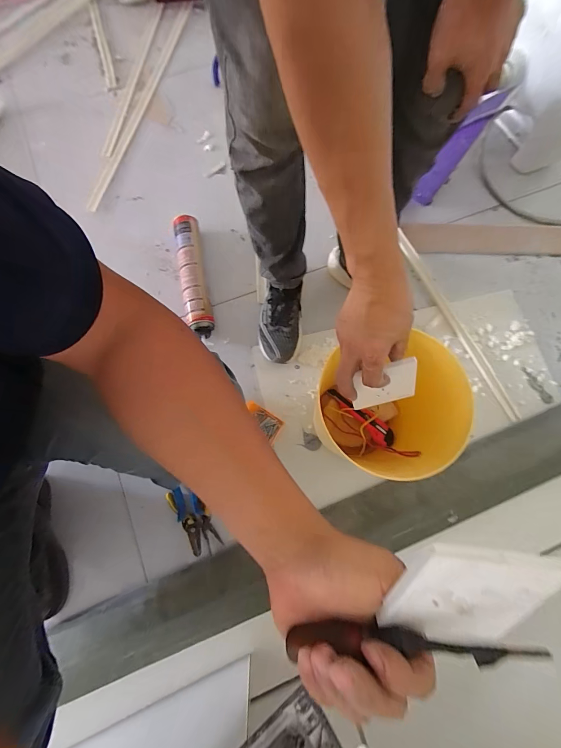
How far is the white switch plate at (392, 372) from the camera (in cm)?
43.7
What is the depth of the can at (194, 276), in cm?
80.2
